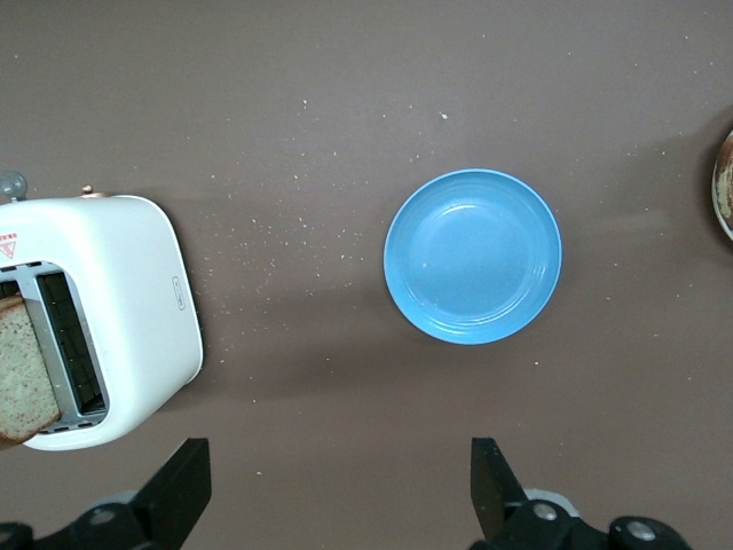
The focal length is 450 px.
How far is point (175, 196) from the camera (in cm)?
50.9
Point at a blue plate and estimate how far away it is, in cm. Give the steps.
Position in the image: (474, 246)
Opposite edges: (384, 257), (560, 257)
Apparent size = 560 - 384 = 176 px
True size: about 19.7 cm
Distance = focal length * true size / apparent size = 450 * 19.7 / 176 = 50.4 cm
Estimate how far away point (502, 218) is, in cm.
50.2
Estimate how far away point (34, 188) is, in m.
0.509
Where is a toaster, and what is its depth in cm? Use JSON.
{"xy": [93, 260], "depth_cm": 36.6}
